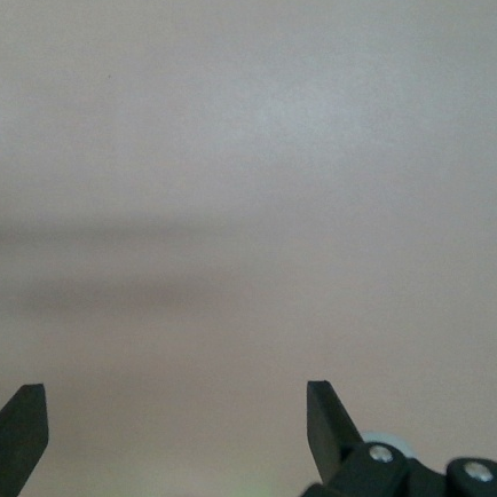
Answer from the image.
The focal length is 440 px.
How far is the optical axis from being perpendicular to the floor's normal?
Approximately 78°

